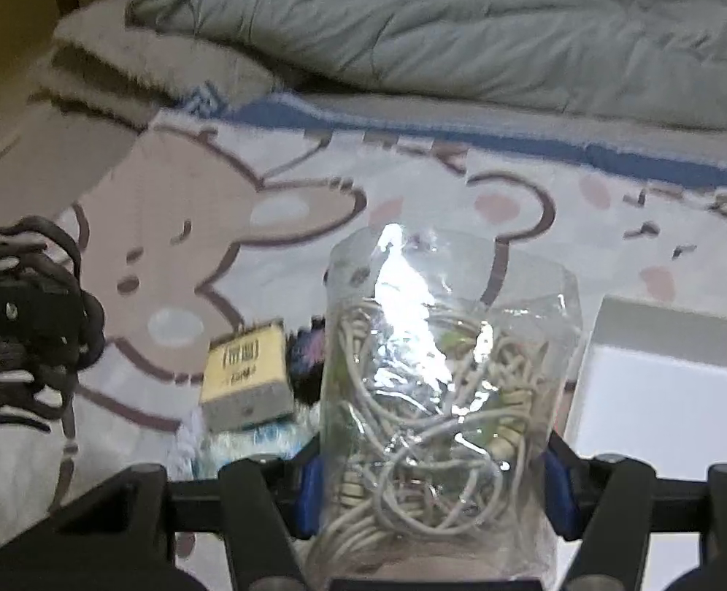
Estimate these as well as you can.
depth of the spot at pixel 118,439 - 0.376 metres
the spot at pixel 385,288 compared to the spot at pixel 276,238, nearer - the spot at pixel 385,288
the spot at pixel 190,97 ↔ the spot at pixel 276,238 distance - 0.343 metres
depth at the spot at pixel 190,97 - 0.719 metres
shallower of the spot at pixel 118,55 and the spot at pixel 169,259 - the spot at pixel 169,259
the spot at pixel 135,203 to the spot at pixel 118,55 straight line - 0.315 metres
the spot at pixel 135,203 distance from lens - 0.596 metres
